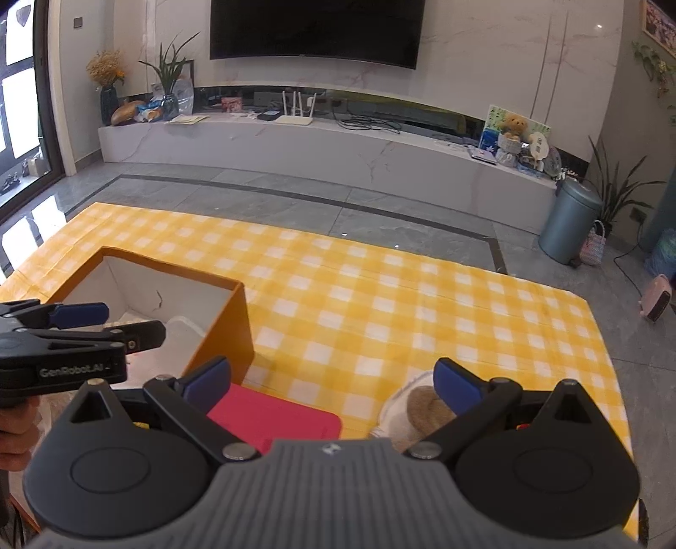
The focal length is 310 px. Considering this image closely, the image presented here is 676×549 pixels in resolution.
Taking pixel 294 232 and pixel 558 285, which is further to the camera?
pixel 558 285

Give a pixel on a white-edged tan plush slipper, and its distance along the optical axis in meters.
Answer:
(417,408), 0.245 meters

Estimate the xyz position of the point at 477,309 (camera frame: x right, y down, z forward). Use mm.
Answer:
(215, 53, 451)

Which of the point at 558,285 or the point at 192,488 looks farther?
the point at 558,285

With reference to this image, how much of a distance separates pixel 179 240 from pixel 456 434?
0.57m

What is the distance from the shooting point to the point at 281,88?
1644 millimetres

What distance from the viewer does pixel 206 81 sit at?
5.527 ft

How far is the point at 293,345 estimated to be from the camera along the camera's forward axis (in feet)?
1.25

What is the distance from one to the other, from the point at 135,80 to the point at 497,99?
2.50 metres

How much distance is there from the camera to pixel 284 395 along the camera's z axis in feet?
1.07

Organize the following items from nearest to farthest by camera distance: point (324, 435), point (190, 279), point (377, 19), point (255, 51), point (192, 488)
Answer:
point (192, 488)
point (324, 435)
point (190, 279)
point (377, 19)
point (255, 51)

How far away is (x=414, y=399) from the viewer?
249mm

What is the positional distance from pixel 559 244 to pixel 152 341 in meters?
1.72

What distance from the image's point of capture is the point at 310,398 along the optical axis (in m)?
0.33

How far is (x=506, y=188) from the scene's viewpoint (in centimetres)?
144.5

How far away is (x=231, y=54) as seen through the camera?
1.46 meters

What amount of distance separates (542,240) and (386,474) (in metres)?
1.78

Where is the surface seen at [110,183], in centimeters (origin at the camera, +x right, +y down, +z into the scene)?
(-152.2, -62.6, 166.4)
